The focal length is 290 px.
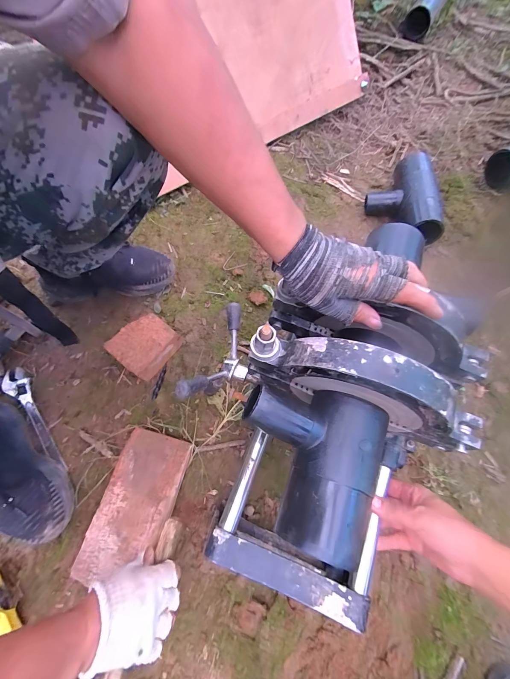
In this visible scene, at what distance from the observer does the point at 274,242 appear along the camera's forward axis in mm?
281

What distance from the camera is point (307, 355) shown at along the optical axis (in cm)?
30.8

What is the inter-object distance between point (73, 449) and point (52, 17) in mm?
594

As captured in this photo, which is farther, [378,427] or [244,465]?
[244,465]

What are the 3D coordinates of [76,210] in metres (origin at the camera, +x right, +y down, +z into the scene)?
(-0.202, -0.146, 0.328)

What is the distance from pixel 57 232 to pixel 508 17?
2186 mm

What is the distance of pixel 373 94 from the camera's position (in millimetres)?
958

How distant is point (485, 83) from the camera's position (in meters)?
1.09

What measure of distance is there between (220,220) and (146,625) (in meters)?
0.78

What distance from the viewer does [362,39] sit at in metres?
1.09

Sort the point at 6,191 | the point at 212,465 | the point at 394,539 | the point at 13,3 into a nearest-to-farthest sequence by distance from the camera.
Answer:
the point at 13,3
the point at 6,191
the point at 394,539
the point at 212,465

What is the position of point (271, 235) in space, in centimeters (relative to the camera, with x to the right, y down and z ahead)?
(1.6, -9.9, 27.7)

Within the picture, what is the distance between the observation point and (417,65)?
42.44 inches

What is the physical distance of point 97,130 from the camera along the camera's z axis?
0.853 ft

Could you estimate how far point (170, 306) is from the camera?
25.96 inches

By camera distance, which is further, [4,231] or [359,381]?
[4,231]

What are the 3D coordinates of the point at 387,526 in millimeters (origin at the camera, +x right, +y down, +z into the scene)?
(191, 272, 420)

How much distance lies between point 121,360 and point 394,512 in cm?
50.9

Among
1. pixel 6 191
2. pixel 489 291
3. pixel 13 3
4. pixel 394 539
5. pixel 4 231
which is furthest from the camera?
pixel 489 291

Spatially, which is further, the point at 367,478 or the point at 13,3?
the point at 367,478

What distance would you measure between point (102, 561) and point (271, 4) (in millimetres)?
1224

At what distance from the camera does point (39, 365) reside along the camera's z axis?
2.013 ft

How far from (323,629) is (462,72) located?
178.8 cm
